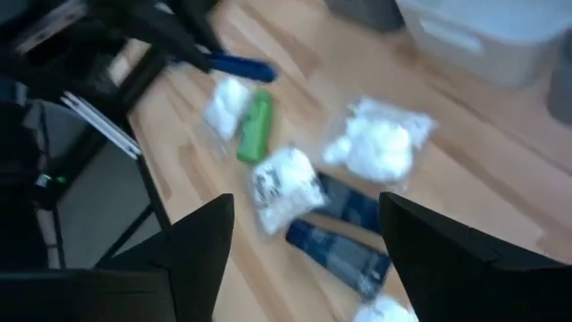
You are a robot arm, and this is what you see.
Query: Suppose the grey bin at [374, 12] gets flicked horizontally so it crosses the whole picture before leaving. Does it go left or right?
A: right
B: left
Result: B
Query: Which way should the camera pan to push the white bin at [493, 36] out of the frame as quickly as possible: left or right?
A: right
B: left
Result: B
